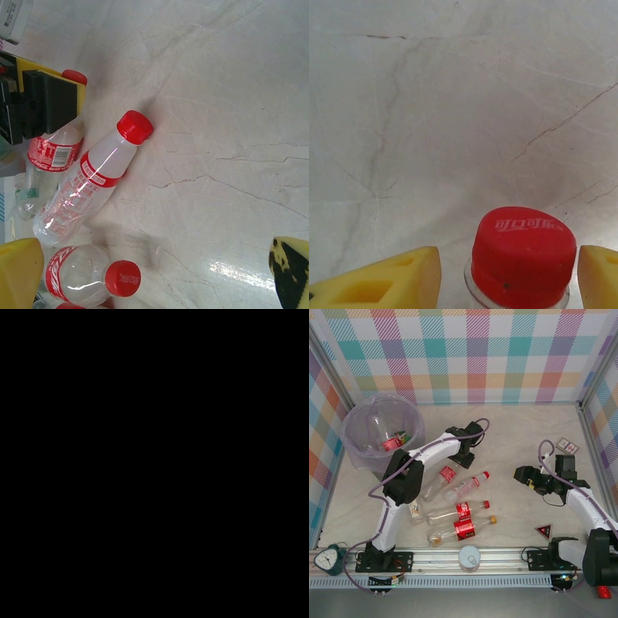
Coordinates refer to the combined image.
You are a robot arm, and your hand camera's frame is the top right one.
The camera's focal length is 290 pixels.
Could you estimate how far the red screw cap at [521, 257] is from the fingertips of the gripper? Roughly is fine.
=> 1 cm
